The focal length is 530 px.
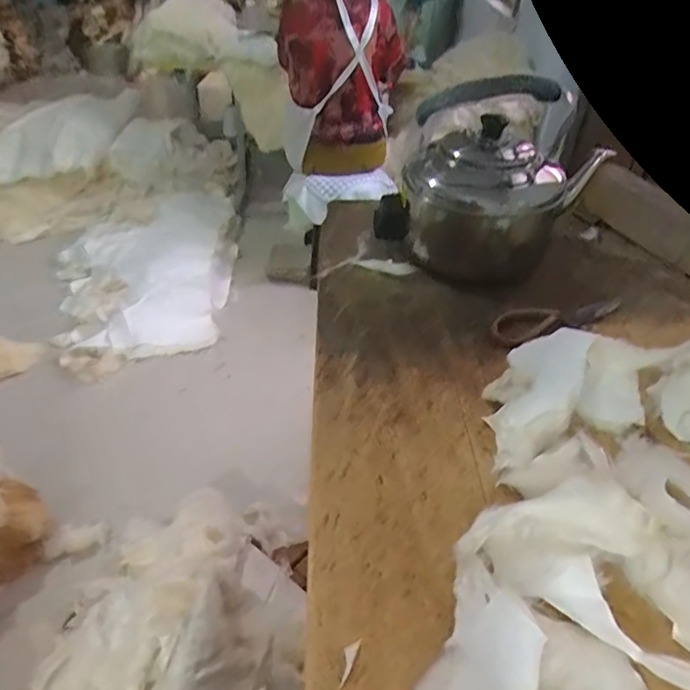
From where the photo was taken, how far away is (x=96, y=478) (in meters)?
2.114

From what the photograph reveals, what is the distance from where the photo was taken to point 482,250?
711 millimetres

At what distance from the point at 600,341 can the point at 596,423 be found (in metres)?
0.112

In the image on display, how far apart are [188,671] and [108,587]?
0.405 metres

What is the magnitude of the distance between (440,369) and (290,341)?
1.459 meters

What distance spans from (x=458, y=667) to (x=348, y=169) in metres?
1.927

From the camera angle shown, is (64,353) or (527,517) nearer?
(527,517)

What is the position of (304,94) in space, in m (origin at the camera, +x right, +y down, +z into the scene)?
(-0.157, -0.965, 2.033)

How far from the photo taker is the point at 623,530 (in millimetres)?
394

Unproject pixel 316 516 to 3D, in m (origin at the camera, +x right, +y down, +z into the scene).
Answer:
(-0.024, 0.146, 0.450)

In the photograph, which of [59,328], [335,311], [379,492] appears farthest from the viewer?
[59,328]

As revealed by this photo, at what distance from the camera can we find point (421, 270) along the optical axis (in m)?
0.749

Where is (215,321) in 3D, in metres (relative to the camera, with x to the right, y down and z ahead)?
(-0.476, -0.086, 1.950)

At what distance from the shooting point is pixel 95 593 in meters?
1.241

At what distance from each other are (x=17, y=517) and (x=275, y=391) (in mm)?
1036

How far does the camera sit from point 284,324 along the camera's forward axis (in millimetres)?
1982

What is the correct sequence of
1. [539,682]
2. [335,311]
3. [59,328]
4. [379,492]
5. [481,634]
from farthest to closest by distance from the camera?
[59,328]
[335,311]
[379,492]
[481,634]
[539,682]

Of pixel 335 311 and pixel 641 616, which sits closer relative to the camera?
pixel 641 616

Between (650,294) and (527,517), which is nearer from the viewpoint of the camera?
(527,517)

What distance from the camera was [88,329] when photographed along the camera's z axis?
72.31 inches

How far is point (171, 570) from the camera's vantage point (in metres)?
1.095

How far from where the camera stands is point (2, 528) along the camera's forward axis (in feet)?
4.009

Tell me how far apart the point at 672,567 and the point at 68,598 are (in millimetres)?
1350
